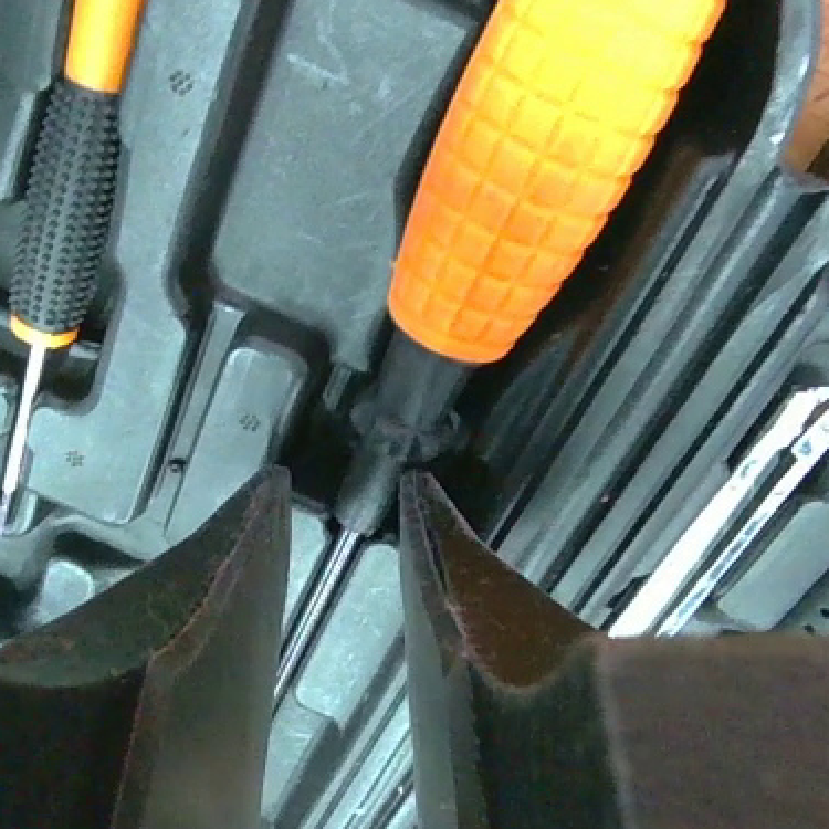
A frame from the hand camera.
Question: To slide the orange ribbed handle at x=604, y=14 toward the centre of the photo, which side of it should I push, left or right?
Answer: right

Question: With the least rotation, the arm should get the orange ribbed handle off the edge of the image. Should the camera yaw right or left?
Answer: left

